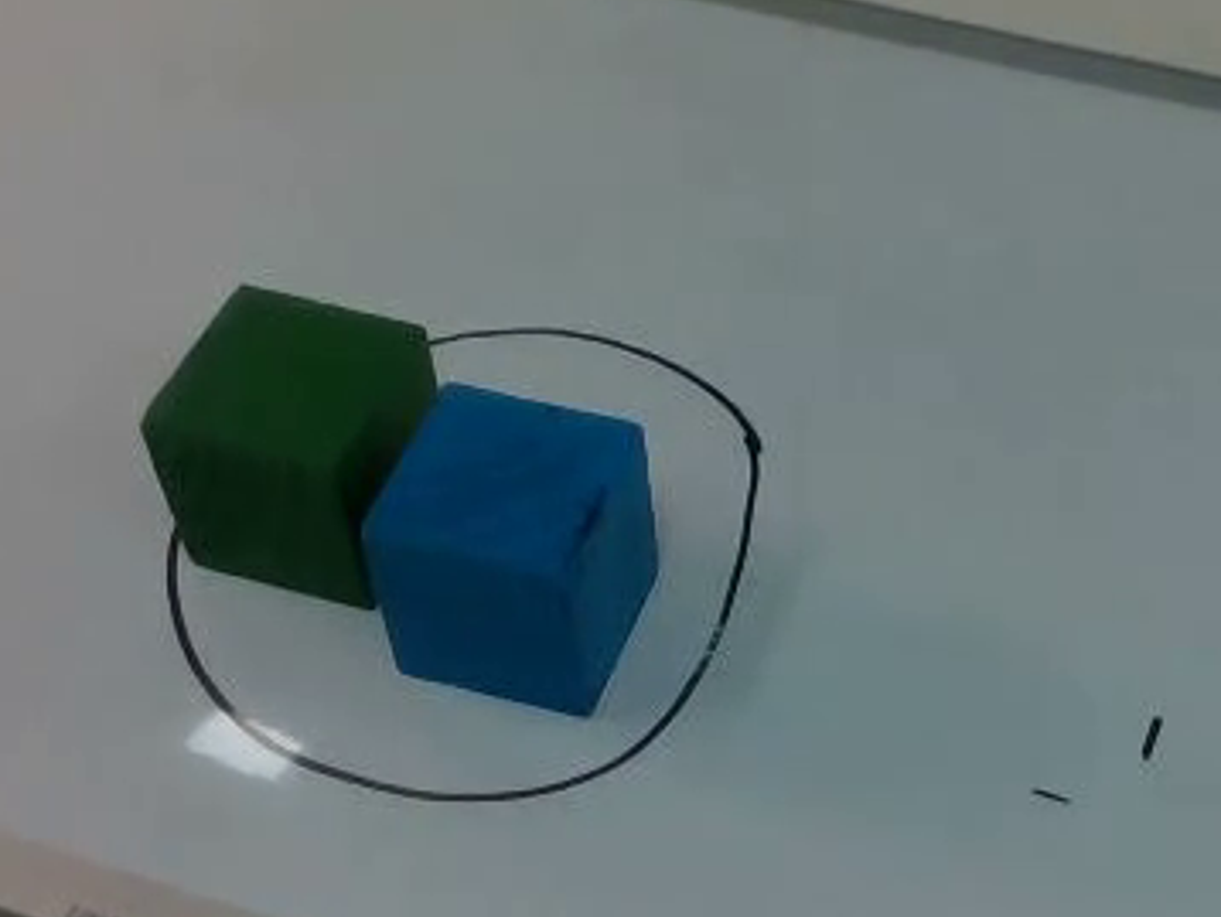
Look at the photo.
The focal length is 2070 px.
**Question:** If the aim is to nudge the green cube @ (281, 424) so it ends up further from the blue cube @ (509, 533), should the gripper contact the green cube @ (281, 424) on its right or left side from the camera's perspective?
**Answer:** right

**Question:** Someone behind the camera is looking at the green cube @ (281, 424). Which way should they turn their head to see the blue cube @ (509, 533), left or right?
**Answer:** right

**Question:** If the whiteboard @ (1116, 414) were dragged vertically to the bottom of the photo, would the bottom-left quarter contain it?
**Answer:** no

